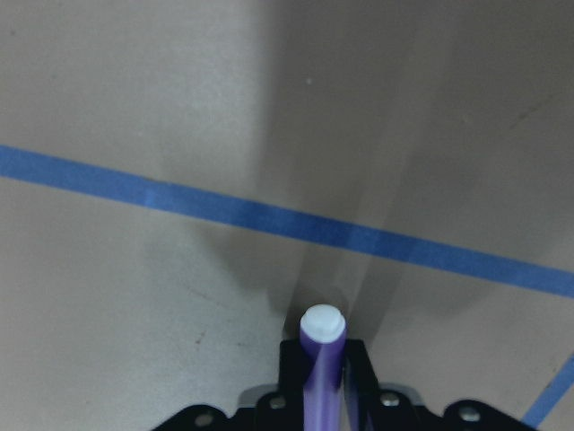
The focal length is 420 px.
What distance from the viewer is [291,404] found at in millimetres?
113

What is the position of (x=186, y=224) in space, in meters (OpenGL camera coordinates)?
(-0.032, -0.002, -0.132)

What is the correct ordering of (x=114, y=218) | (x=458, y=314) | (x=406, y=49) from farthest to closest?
1. (x=458, y=314)
2. (x=114, y=218)
3. (x=406, y=49)

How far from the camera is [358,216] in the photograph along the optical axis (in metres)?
0.132

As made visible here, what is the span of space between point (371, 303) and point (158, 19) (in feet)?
0.364

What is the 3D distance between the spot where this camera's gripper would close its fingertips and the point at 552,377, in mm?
96

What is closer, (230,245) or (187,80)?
(187,80)

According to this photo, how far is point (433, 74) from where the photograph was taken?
0.113 meters

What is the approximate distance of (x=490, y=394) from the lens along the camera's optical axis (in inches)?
6.79

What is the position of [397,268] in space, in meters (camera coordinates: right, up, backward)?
(0.037, -0.018, -0.142)

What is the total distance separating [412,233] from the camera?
136mm

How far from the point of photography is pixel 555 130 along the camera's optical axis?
12.1cm

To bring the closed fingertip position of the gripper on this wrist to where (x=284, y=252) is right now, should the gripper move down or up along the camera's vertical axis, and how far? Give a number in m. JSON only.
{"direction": "up", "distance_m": 0.046}

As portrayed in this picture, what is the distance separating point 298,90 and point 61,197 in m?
0.078

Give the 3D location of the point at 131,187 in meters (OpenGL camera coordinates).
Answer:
(-0.048, 0.009, -0.126)

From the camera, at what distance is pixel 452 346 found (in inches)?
6.26

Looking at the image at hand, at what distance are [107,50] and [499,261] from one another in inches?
5.38

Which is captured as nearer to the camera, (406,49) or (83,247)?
(406,49)

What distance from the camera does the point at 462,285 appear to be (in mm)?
146

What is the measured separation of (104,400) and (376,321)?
0.113m

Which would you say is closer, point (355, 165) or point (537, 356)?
point (355, 165)

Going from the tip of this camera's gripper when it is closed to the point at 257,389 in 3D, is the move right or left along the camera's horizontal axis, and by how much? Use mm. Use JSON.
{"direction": "left", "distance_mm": 25}

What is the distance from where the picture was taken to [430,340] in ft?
0.517

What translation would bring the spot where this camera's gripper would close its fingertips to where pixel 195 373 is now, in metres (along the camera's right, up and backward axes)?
(-0.049, -0.004, -0.002)

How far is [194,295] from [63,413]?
8.5 centimetres

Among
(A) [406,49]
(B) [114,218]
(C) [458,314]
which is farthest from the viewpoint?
(C) [458,314]

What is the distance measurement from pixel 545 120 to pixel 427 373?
0.102m
